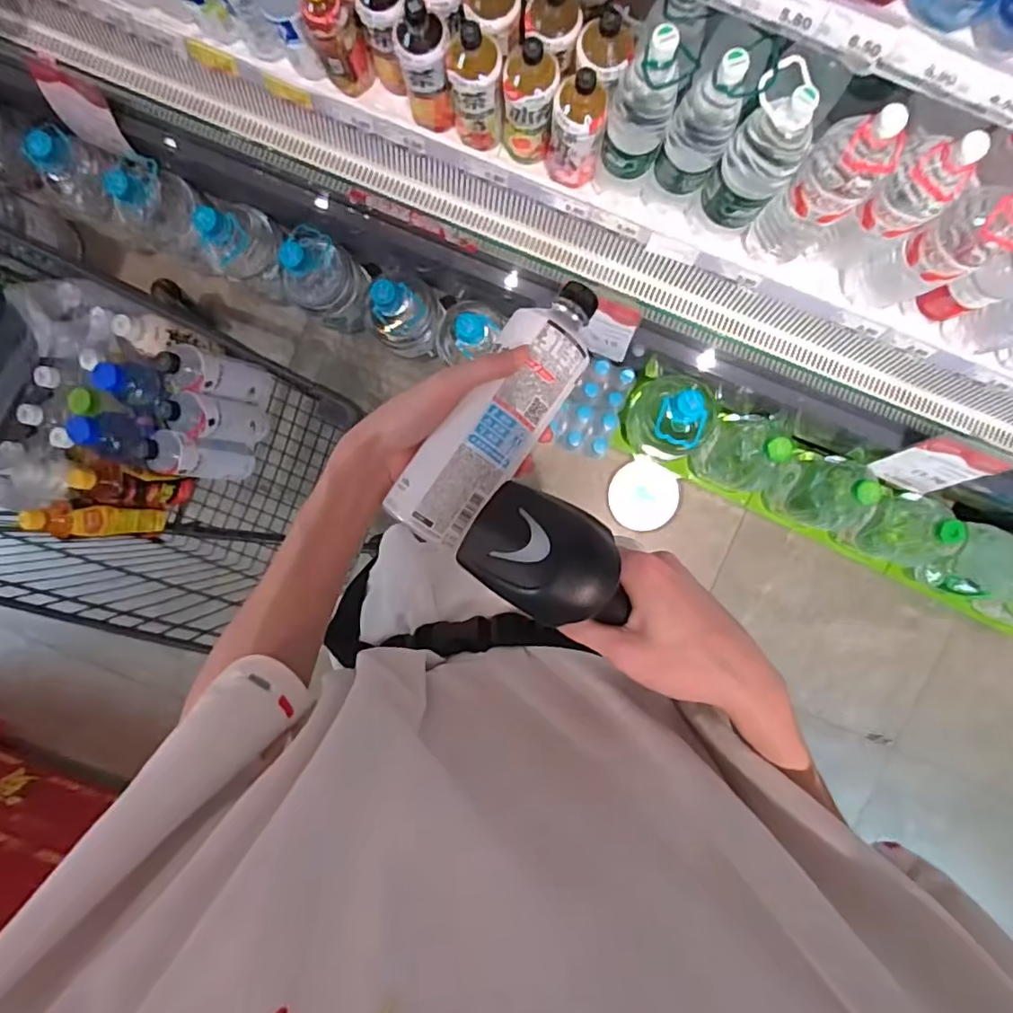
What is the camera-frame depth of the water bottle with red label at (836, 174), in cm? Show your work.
Opposite edges: (902, 104), (758, 260)
True size across the view: about 31.0 cm
Size in pixels = sqrt((902 - 758)^2 + (260 - 104)^2) = 212 px
Focal length: about 570 px
Depth = focal length * true size / size in pixels = 570 * 31.0 / 212 = 83.3 cm
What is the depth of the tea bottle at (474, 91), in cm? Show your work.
Opposite edges: (473, 20), (472, 149)
True size across the view: about 19.9 cm
Size in pixels = sqrt((473 - 472)^2 + (149 - 20)^2) = 129 px
Depth = focal length * true size / size in pixels = 570 * 19.9 / 129 = 87.9 cm
